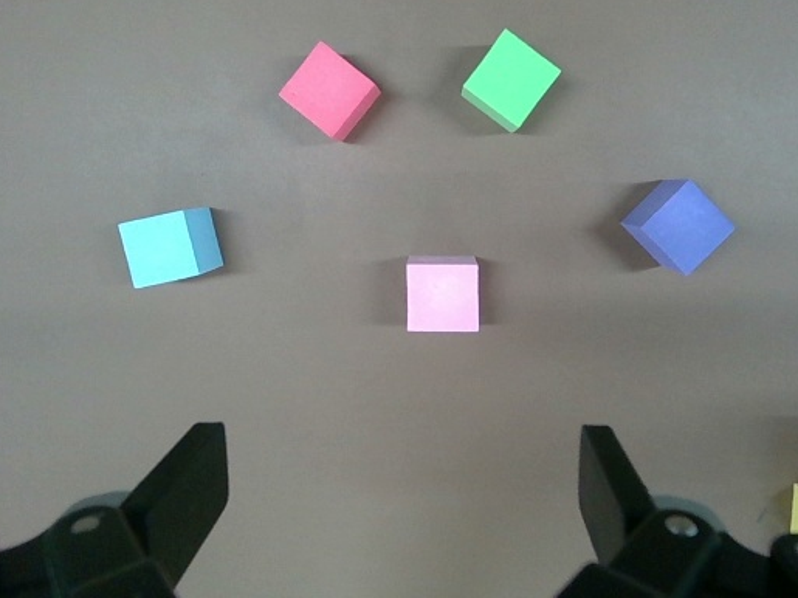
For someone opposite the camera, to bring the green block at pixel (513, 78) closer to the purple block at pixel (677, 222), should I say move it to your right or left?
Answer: left
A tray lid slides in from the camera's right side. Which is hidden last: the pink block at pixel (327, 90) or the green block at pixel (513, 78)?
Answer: the pink block
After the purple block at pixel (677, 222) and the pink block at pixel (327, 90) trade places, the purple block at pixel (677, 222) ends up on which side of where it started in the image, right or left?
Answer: left
